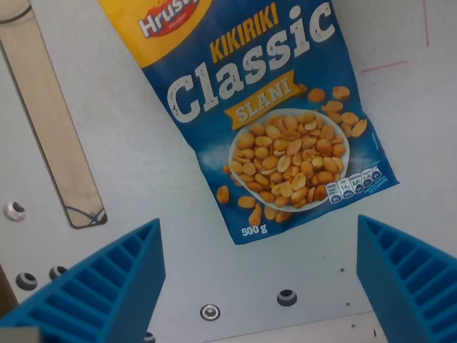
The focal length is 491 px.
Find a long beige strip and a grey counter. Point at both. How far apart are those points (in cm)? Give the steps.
Long beige strip: pixel (49, 115), depth ~ 37.4 cm
Grey counter: pixel (440, 131), depth ~ 38.5 cm
Offset in the image plane ~ 29.9 cm
Depth offset = 38.5 - 37.4 = 1.1 cm
Straight-line distance = sqrt(offset in the image plane**2 + depth offset**2) = sqrt(29.9**2 + 1.1**2) = 29.9 cm
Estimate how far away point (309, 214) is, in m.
0.383
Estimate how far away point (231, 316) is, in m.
0.450
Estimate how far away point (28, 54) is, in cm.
35.5
